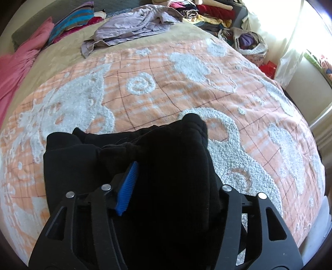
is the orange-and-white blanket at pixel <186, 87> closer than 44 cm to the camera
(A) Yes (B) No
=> (A) Yes
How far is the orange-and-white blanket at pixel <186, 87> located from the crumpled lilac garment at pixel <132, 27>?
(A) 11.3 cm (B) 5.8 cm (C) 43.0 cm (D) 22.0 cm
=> (C) 43.0 cm
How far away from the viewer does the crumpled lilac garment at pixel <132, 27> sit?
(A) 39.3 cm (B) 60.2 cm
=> (A) 39.3 cm
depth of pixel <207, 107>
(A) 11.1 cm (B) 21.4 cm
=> (B) 21.4 cm
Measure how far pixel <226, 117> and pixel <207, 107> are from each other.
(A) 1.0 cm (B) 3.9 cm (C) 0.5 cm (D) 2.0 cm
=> (B) 3.9 cm
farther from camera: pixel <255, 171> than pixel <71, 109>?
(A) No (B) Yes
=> (A) No
